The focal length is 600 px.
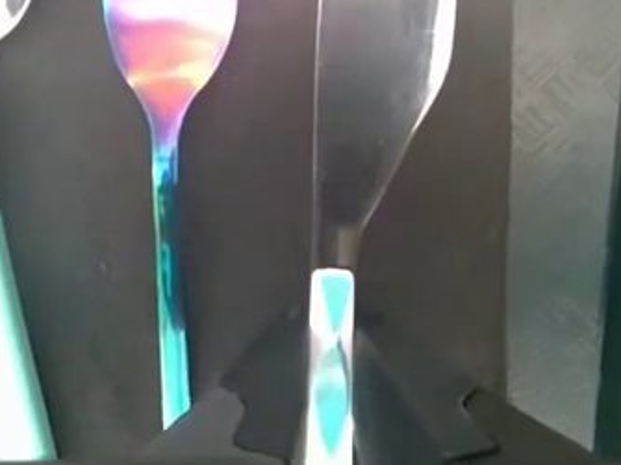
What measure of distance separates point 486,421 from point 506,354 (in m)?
0.06

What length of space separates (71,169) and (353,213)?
5.5cm

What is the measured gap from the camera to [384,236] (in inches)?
4.49

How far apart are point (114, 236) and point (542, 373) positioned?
3.43 inches

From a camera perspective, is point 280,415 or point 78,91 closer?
point 280,415

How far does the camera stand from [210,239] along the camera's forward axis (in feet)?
0.38

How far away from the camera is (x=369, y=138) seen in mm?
109

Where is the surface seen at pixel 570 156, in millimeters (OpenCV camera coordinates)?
(45, -13, 109)

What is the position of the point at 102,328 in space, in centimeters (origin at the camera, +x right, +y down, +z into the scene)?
(-4.3, 2.0, 12.1)

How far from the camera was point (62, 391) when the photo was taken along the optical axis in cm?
12.4

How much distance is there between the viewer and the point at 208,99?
0.11 meters

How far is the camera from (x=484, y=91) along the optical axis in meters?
0.11

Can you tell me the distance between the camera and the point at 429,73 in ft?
0.35

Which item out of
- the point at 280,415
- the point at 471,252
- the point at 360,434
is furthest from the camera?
the point at 471,252

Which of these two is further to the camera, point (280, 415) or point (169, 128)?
point (169, 128)

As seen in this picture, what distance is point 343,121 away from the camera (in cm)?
10.7

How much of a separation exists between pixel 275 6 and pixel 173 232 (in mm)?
45
